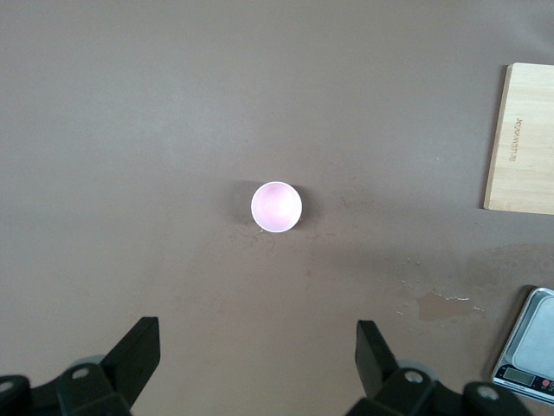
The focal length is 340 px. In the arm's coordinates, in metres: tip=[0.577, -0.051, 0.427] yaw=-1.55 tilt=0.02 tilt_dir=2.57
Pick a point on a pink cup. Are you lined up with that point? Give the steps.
Pink cup: at (275, 205)
Spot straight below the gripper: (276, 223)
Gap right in the image ≈ -0.002 m
Gap up in the image ≈ 0.029 m
Image right, in the arm's axes = (cos(yaw), sin(yaw)) = (cos(-1.55), sin(-1.55)) = (0.021, -1.000)
Image up, in the arm's axes = (-sin(yaw), cos(yaw)) = (1.000, 0.021)
Move = gap right * image right + gap up * image up = -0.002 * (0.021, -1.000) + 0.029 * (1.000, 0.021) = (0.029, 0.003) m
Target = tip + move = (0.577, -0.051) + (0.029, 0.003) = (0.606, -0.048) m
Distance to move = sqrt(0.029^2 + 0.003^2) = 0.029 m
Lined up (within 0.02 m)? 0.029 >= 0.02, so no
